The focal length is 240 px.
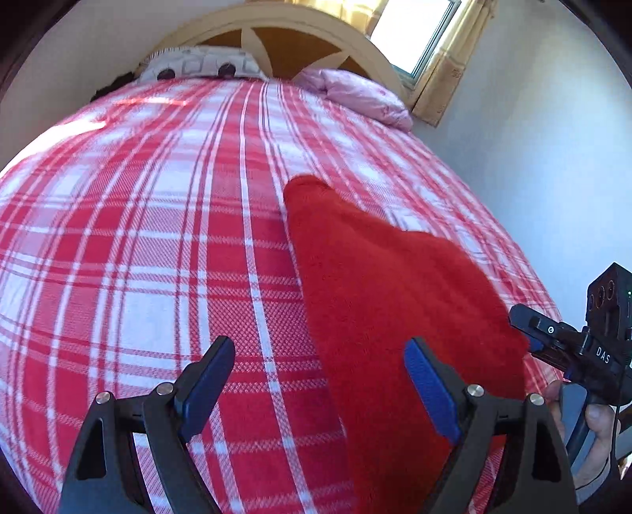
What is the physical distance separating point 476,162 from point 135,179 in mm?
2284

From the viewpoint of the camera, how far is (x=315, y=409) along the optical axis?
143 mm

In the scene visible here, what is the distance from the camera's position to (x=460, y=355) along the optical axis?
5.62 inches

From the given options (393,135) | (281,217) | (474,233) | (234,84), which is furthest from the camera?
(393,135)

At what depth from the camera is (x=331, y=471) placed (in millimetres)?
116

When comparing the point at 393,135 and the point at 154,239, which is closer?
the point at 154,239

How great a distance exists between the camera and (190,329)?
147 mm

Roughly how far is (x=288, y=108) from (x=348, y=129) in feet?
0.637

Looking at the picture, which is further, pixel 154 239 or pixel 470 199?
pixel 470 199

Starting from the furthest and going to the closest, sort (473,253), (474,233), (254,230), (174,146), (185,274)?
1. (474,233)
2. (473,253)
3. (174,146)
4. (254,230)
5. (185,274)

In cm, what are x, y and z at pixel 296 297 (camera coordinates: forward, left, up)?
(19.5, 1.8, -2.0)

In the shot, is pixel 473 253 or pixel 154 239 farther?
pixel 473 253

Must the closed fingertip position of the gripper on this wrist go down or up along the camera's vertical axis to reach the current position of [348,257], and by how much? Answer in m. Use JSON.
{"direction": "up", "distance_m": 0.046}

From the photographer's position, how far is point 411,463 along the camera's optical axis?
10.1 cm

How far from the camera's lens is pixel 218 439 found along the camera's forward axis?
0.108m

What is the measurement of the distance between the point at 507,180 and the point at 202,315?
2.105 meters

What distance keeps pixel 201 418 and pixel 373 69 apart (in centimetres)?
176.5

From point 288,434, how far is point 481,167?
88.87 inches

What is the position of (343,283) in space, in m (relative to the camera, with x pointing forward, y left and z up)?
(0.164, -0.018, -0.007)

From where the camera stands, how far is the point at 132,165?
8.73 inches

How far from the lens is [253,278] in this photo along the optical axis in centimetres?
19.1

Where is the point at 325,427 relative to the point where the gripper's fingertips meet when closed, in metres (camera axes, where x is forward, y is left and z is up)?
(0.006, -0.005, -0.067)

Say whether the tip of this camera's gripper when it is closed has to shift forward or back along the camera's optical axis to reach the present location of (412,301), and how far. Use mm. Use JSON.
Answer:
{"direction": "forward", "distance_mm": 30}

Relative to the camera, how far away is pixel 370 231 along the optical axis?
207 mm

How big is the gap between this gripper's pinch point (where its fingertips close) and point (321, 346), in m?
0.022

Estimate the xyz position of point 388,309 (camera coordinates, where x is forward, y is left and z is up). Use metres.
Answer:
(0.150, -0.045, -0.024)

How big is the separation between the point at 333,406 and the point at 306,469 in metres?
0.049
